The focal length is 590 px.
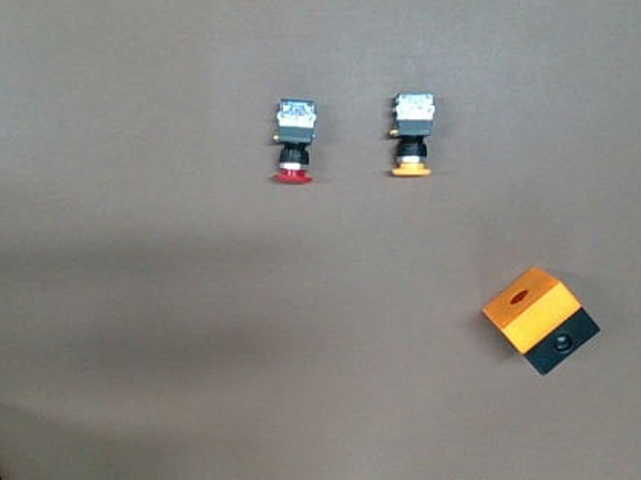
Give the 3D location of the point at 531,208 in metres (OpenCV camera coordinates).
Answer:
(0.218, -0.032, 0.613)

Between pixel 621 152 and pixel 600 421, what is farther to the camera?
pixel 600 421

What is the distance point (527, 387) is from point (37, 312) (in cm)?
53.9

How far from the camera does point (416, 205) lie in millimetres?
613

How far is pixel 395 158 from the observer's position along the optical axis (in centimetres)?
60.5

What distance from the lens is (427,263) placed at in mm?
622

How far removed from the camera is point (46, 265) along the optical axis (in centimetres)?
62.2

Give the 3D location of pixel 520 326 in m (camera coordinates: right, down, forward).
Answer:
(0.190, 0.082, 0.555)

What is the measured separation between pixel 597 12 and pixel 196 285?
48.1 cm

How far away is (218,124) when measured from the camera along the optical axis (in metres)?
0.600

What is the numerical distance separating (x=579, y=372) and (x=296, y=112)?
1.353 feet

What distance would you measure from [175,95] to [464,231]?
323mm

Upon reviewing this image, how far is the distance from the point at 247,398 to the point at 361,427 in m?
0.132

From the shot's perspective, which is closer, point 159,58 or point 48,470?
point 159,58

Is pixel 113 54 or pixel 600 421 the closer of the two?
pixel 113 54

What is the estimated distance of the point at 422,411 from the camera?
0.648m

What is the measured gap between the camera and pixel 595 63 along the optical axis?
1.934 ft

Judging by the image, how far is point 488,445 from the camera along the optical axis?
0.654 meters

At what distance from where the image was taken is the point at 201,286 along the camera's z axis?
62.6 centimetres

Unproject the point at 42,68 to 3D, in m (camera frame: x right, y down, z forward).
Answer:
(-0.274, -0.169, 0.591)

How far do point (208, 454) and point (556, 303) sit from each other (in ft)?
1.335
